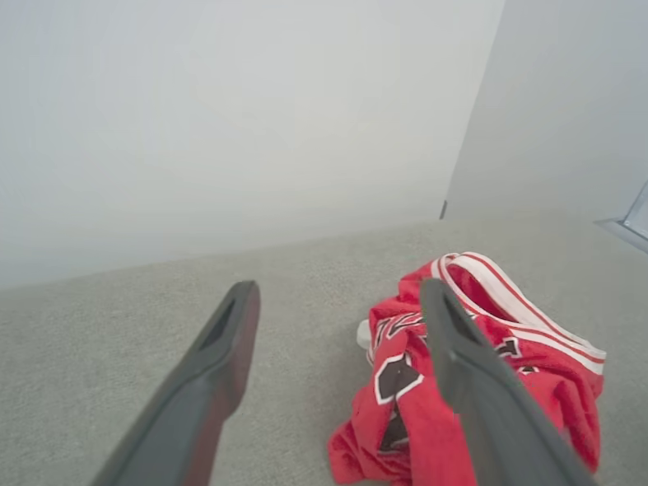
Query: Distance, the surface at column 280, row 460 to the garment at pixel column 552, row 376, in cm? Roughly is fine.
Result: approx. 18 cm
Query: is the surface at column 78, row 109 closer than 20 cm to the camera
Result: no
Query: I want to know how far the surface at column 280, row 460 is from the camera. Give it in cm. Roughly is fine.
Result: approx. 28 cm
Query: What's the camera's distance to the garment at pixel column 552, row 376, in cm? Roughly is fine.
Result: approx. 22 cm
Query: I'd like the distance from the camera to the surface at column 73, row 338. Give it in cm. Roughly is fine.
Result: approx. 36 cm
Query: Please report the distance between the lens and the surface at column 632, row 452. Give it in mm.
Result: approx. 319 mm
